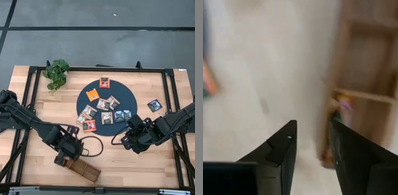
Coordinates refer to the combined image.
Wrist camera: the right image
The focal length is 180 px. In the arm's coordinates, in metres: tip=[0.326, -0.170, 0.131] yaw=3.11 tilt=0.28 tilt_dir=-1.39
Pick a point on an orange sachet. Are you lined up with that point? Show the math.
Orange sachet: pixel (340, 108)
Where the gripper would land: (309, 105)
Offset right in the image ~ 0.034 m
Offset up in the image ~ 0.003 m
Image right, in the arm's axes = (cos(yaw), sin(yaw)) = (cos(3.11), sin(3.11)) = (-1.000, 0.032)
Image up, in the arm's axes = (-sin(yaw), cos(yaw)) = (-0.032, -1.000)
Move = offset right * image right + offset up * image up = 0.034 * (-1.000, 0.032) + 0.003 * (-0.032, -1.000) = (-0.034, -0.002) m
Target = tip + move = (0.326, -0.170) + (-0.034, -0.002) = (0.292, -0.172) m
Length of the move = sqrt((-0.034)**2 + (-0.002)**2) = 0.034 m
Lined up (within 0.02 m)? 0.034 >= 0.02, so no
